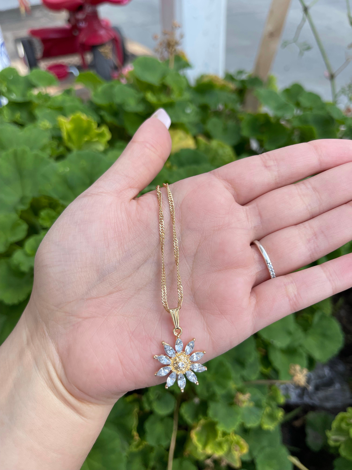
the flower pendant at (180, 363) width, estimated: 26 mm
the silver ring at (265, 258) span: 20 mm
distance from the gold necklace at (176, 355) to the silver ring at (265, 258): 61 mm
